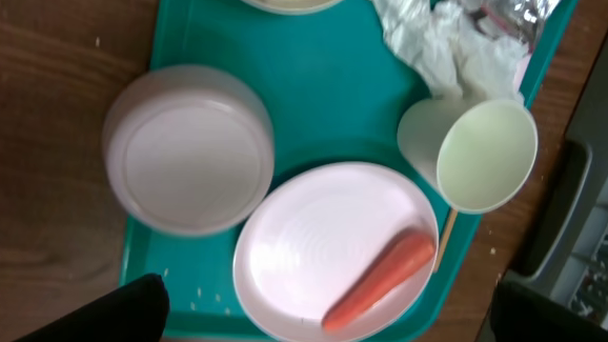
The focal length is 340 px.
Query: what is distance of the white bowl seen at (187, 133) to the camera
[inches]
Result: 7.8 in, roughly.
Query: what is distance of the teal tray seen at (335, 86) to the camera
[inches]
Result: 10.6 in, roughly.
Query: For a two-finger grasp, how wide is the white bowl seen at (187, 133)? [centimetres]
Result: Around 9.7 cm across.
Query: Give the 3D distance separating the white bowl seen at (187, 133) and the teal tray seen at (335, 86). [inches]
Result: The distance is about 4.7 in.
